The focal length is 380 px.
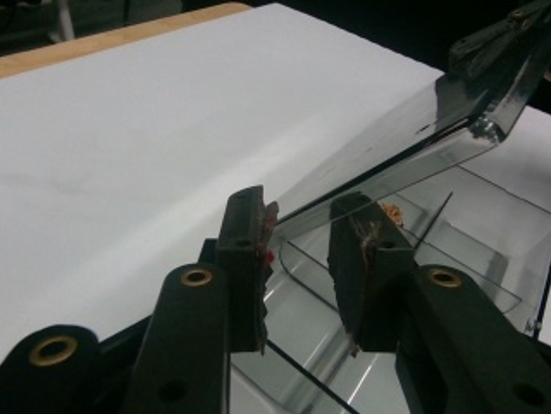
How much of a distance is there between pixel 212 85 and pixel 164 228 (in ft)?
0.61

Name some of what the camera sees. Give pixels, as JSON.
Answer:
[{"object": "lid", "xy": [415, 144]}]

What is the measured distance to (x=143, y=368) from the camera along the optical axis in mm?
52

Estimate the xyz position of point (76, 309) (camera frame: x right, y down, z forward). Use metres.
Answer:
(-0.099, 0.051, 0.183)

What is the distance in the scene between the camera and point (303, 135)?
32.3 centimetres

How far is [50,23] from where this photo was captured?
68.84 inches

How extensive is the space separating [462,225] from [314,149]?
0.12 metres

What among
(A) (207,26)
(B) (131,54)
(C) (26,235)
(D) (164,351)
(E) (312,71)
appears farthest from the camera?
(A) (207,26)

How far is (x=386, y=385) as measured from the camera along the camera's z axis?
0.595ft

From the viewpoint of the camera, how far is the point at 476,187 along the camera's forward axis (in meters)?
0.25

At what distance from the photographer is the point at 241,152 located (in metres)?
0.29

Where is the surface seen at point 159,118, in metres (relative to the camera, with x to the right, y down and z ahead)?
(-0.097, -0.074, 0.308)

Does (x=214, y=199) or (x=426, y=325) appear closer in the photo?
(x=426, y=325)

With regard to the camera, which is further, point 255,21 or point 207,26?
point 255,21

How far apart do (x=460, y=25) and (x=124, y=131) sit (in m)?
0.46

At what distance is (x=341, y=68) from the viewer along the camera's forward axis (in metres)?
0.43

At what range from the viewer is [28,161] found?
249mm

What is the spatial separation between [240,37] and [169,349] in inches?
18.01
